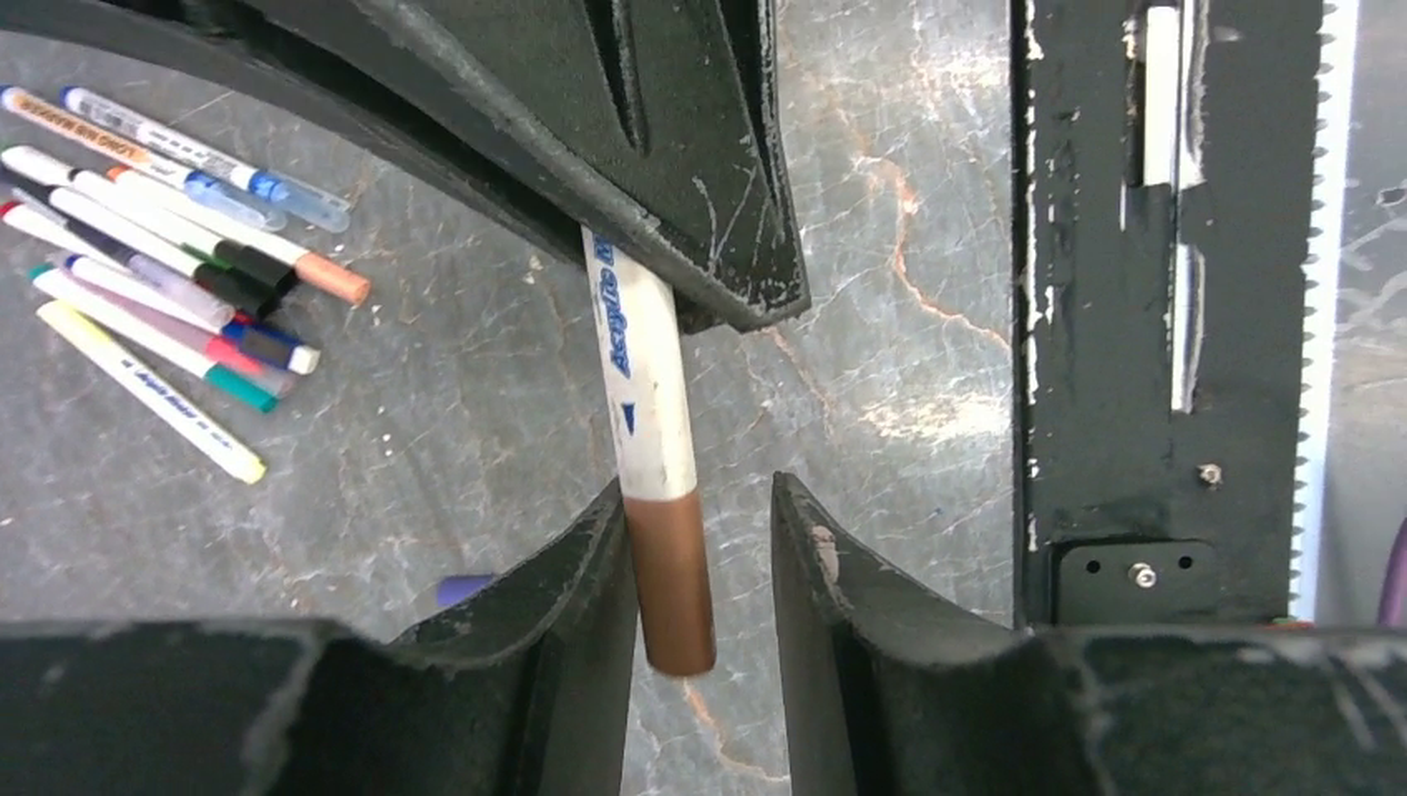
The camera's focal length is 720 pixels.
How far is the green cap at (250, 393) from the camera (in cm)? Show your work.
True size ≈ 3.4 cm
Opposite edges: (210, 370), (275, 407)
Size in the image = sqrt((275 - 210)^2 + (407 - 370)^2) = 75 px
Distance from the camera = focal length * true size / size in the image = 720 * 3.4 / 75 = 32.6 cm
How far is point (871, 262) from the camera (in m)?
0.312
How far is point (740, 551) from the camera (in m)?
0.339
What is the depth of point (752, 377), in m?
0.324
